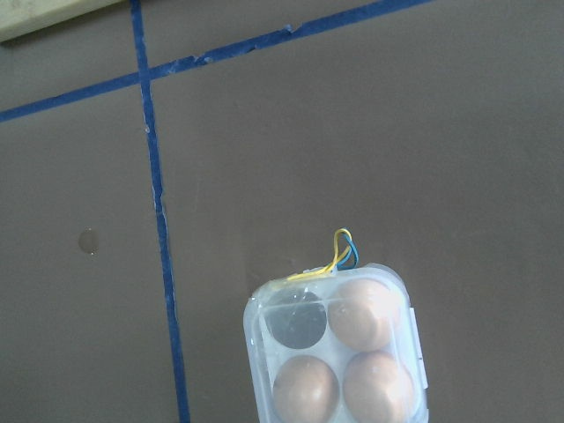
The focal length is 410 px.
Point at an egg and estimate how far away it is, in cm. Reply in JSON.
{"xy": [306, 385], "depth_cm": 25.0}
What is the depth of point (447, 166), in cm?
27.4
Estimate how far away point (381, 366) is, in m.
0.247
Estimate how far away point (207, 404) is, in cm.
33.4
